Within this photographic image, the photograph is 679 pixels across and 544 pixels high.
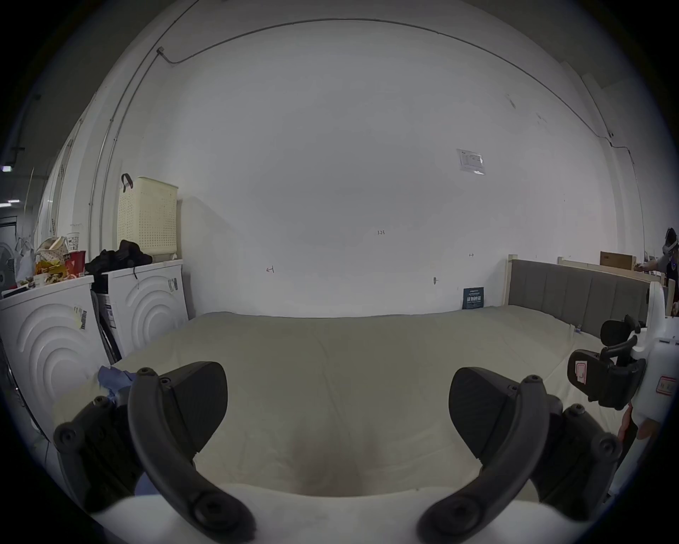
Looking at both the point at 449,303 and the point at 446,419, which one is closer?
the point at 446,419

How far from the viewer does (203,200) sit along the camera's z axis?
1.079 meters

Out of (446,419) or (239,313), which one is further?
(239,313)

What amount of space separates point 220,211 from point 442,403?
142.1cm

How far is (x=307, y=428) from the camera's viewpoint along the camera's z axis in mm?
344

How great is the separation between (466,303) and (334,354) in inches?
38.06

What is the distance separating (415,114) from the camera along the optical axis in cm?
98.5

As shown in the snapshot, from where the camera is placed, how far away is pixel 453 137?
1000 mm

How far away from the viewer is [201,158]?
3.409 ft

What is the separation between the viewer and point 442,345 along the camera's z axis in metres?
0.679

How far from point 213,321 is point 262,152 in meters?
1.034

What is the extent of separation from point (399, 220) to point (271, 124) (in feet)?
3.340

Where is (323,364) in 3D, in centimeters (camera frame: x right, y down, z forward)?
(-5.5, 29.6, 60.8)

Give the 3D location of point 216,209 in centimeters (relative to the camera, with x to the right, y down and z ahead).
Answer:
(-79.1, -40.8, 108.6)

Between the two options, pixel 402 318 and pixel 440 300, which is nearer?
pixel 402 318

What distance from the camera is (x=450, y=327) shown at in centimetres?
83.7

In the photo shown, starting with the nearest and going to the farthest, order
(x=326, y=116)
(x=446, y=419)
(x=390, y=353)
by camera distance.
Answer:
(x=446, y=419), (x=390, y=353), (x=326, y=116)

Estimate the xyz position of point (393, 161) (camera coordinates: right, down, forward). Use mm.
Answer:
(314, -655, 1039)

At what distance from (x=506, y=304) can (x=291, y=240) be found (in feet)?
4.832

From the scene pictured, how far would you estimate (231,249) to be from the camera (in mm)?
1117

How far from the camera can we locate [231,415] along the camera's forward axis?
0.348 m

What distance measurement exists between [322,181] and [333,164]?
4.63 inches

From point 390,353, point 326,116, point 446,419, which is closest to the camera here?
point 446,419
